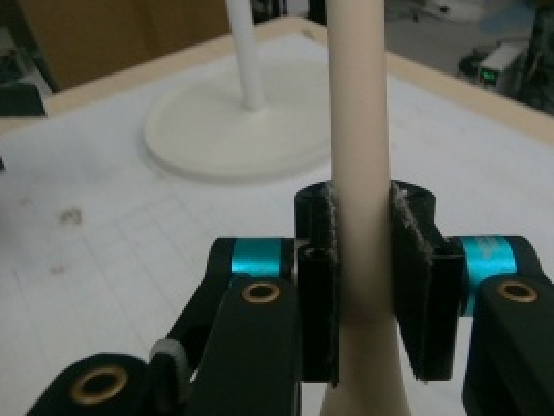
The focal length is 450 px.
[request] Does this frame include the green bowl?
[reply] no
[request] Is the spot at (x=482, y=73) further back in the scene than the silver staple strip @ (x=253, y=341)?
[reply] I can't find the silver staple strip in this picture.
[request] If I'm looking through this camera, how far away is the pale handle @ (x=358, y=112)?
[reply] It's 101 mm away.
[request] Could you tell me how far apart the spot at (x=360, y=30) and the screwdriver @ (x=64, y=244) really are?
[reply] There isn't a screwdriver in this view.
